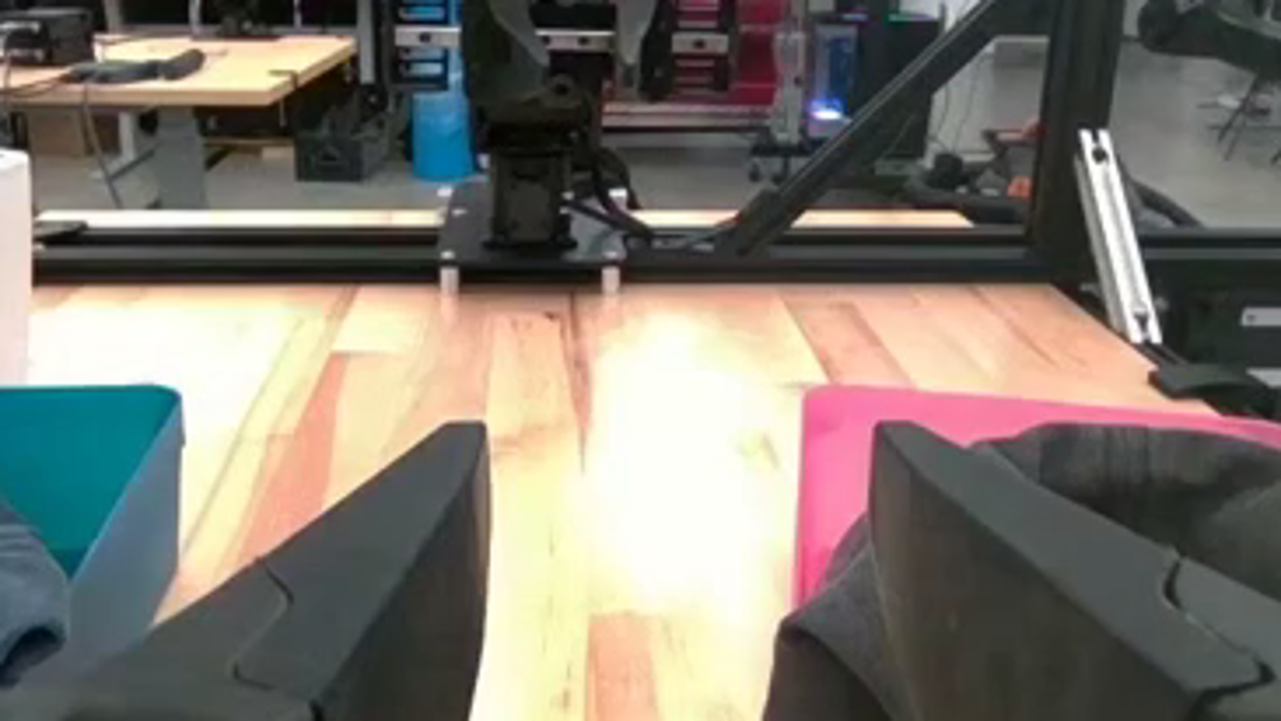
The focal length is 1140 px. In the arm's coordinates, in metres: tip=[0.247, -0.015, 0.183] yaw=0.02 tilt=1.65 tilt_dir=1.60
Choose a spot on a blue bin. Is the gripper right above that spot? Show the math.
Blue bin: at (71, 449)
Where the gripper would land: below the image
Gap right in the image ≈ -0.211 m
Gap up in the image ≈ 0.310 m
Image right, in the arm's axes = (cos(yaw), sin(yaw)) = (cos(0.02), sin(0.02)) = (1.000, 0.020)
Image up, in the arm's axes = (-sin(yaw), cos(yaw)) = (-0.020, 1.000)
Move = gap right * image right + gap up * image up = -0.211 * (1.000, 0.020) + 0.310 * (-0.020, 1.000) = (-0.217, 0.306) m
Target = tip + move = (0.247, -0.015) + (-0.217, 0.306) = (0.030, 0.291) m
Distance to move = sqrt((-0.217)^2 + 0.306^2) = 0.375 m
Lined up (within 0.02 m)? 0.375 >= 0.02, so no
